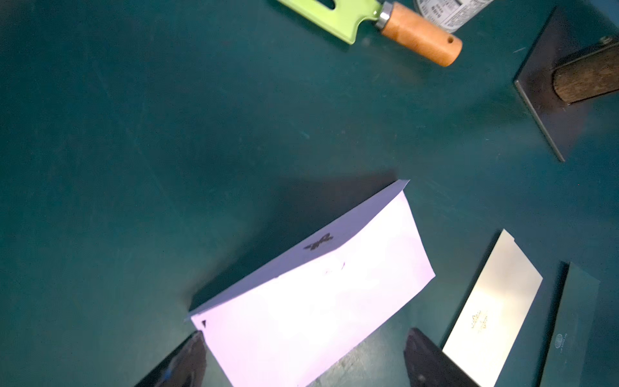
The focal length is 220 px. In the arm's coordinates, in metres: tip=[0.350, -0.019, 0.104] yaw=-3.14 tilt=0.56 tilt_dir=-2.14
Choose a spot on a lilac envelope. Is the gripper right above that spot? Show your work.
Lilac envelope: at (311, 302)
Going straight down, the gripper lands at: (272, 273)
Gap right in the image ≈ 0.037 m
Gap up in the image ≈ -0.031 m
Image right, in the arm's axes = (cos(yaw), sin(yaw)) = (cos(-3.14), sin(-3.14)) = (-1.000, -0.002)
Image up, in the arm's axes = (-sin(yaw), cos(yaw)) = (0.002, -1.000)
Move = gap right × image right + gap up × image up = 0.037 × (-1.000, -0.002) + (-0.031) × (0.002, -1.000) = (-0.037, 0.031) m
New position = tip + move = (0.350, -0.019) + (-0.037, 0.031) = (0.313, 0.012) m
Length of the move = √((-0.037)² + 0.031²) = 0.048 m
Lined up (within 0.02 m)? 0.048 ≥ 0.02, so no
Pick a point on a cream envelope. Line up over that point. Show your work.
Cream envelope: at (492, 302)
Going straight down, the gripper lands at: (272, 273)
Gap right in the image ≈ 0.280 m
Gap up in the image ≈ -0.062 m
Image right, in the arm's axes = (cos(yaw), sin(yaw)) = (cos(-3.14), sin(-3.14)) = (-1.000, -0.002)
Image up, in the arm's axes = (-sin(yaw), cos(yaw)) = (0.002, -1.000)
Move = gap right × image right + gap up × image up = 0.280 × (-1.000, -0.002) + (-0.062) × (0.002, -1.000) = (-0.280, 0.061) m
New position = tip + move = (0.350, -0.019) + (-0.280, 0.061) = (0.070, 0.042) m
Length of the move = √((-0.280)² + 0.061²) = 0.287 m
Lined up before the move (within 0.02 m)? 0.287 ≥ 0.02, so no
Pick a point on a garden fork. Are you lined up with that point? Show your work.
Garden fork: at (418, 36)
Going straight down, the gripper lands at: (272, 273)
Gap right in the image ≈ 0.129 m
Gap up in the image ≈ 0.193 m
Image right, in the arm's axes = (cos(yaw), sin(yaw)) = (cos(-3.14), sin(-3.14)) = (-1.000, -0.002)
Image up, in the arm's axes = (-sin(yaw), cos(yaw)) = (0.002, -1.000)
Move = gap right × image right + gap up × image up = 0.129 × (-1.000, -0.002) + 0.193 × (0.002, -1.000) = (-0.129, -0.193) m
New position = tip + move = (0.350, -0.019) + (-0.129, -0.193) = (0.221, -0.212) m
Length of the move = √((-0.129)² + (-0.193)²) = 0.232 m
Lined up (within 0.02 m)? 0.232 ≥ 0.02, so no
